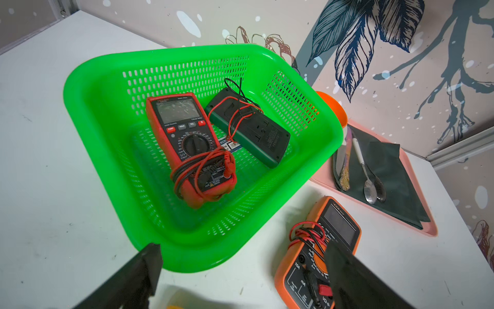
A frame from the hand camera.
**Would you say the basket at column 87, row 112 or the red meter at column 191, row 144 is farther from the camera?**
The red meter.

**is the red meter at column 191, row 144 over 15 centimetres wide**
No.

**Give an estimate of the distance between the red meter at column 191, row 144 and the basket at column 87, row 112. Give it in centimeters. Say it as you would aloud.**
Eleven centimetres.

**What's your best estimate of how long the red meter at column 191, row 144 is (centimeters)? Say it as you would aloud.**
Seventeen centimetres.

